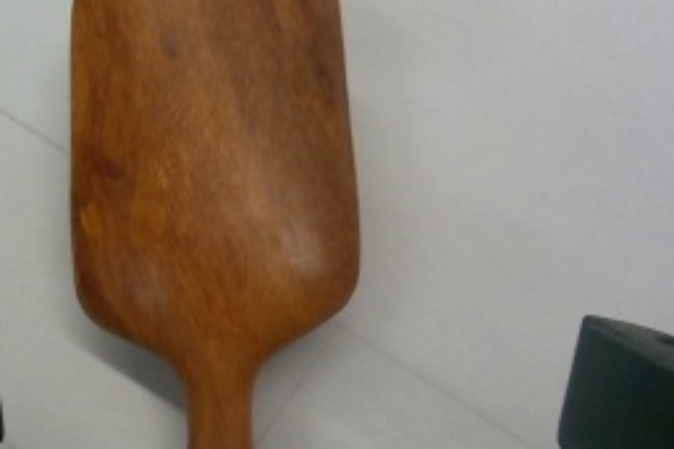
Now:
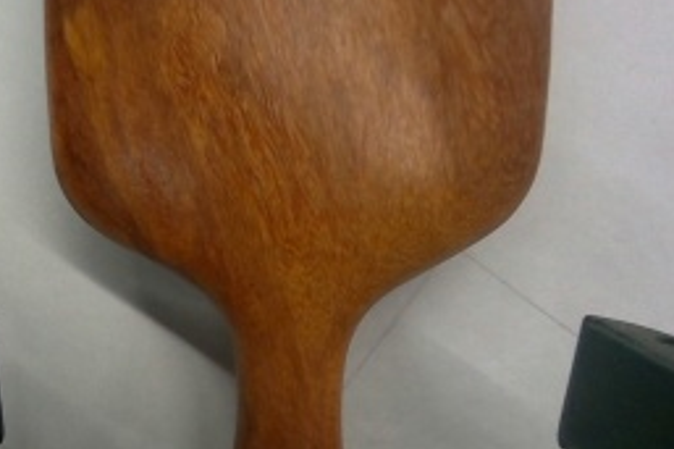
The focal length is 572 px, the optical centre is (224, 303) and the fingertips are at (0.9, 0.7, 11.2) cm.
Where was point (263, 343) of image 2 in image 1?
[197, 388]
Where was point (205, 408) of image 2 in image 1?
[170, 438]
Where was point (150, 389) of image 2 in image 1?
[134, 428]
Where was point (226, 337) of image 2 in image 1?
[178, 388]
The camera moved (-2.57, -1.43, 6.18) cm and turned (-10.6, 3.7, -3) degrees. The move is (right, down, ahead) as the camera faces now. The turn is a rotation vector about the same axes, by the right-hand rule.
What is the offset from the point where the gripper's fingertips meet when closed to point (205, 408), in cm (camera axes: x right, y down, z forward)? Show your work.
Same point in image 1: (170, 438)
Lens distortion: small
Without the rotation = (170, 438) rotated by (10.6, -3.7, 3) degrees = (130, 327)
Shift in y = 327 - 408 = -81 px
Pixels from centre = 327 - 303 = 24 px
Depth = (focal length × move down - pixels from centre × move ahead) / shift = (572 × (-1.43) - 24 × 6.18) / (-81) = (-817.96 - 148.32) / (-81) = -966.28 / (-81) = 11.9 cm
Right of the camera = (x - centre x) × depth / focal length = (205 - 224) × 11.9 / 572 = -0.4 cm
Down from the camera = (y - centre y) × depth / focal length = (408 - 303) × 11.9 / 572 = 2.2 cm
Offset = (right, down, depth) - fingertips = (-0.4, 2.2, 11.9) - (0.9, 0.7, 11.2) = (-1.3, 1.5, 0.7) cm
Between the fingers? maybe
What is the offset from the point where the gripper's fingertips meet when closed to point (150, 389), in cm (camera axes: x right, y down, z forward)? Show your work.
Same point in image 1: (134, 428)
Lens distortion: small
Without the rotation = (134, 428) rotated by (10.6, -3.7, 3) degrees = (94, 315)
Shift in y = 315 - 389 = -74 px
Pixels from centre = 315 - 303 = 12 px
Depth = (focal length × move down - pixels from centre × move ahead) / shift = (572 × (-1.43) - 12 × 6.18) / (-74) = (-817.96 - 74.16) / (-74) = -892.12 / (-74) = 12.1 cm
Right of the camera = (x - centre x) × depth / focal length = (150 - 224) × 12.1 / 572 = -1.6 cm
Down from the camera = (y - centre y) × depth / focal length = (389 - 303) × 12.1 / 572 = 1.8 cm
Offset = (right, down, depth) - fingertips = (-1.6, 1.8, 12.1) - (0.9, 0.7, 11.2) = (-2.5, 1.1, 0.9) cm
Between the fingers? maybe
